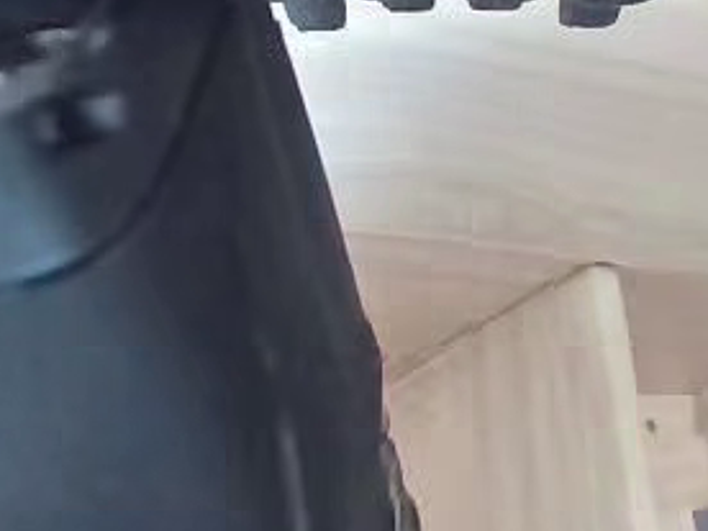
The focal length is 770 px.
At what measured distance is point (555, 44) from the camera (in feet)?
0.825

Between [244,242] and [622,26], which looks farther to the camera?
[622,26]

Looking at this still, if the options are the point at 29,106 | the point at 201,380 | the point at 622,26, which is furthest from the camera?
the point at 622,26

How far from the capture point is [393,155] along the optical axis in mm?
305

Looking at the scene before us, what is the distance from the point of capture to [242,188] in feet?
0.191

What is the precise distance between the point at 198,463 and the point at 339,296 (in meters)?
0.021

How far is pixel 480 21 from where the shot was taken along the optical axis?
23.9 centimetres

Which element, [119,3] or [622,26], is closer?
[119,3]

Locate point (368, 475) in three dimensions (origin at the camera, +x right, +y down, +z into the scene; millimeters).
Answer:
(2, 21, 84)

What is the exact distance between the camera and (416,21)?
23.7 centimetres

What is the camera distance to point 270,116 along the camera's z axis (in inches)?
2.42

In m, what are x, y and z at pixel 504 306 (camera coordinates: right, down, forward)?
(0.092, 0.025, 0.472)

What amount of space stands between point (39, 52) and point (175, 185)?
0.013 meters

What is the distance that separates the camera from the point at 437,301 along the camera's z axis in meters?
0.455

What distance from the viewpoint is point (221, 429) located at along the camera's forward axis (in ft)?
0.216

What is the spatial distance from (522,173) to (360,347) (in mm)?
255

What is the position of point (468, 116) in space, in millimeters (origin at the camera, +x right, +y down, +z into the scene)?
(44, -56, 285)

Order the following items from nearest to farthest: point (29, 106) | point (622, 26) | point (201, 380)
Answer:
1. point (29, 106)
2. point (201, 380)
3. point (622, 26)

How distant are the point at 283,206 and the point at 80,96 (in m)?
0.025

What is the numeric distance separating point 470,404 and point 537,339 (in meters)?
0.080

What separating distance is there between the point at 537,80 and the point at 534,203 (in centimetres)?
9.2

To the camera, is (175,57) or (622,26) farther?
(622,26)

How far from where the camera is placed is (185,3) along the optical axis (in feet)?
0.152
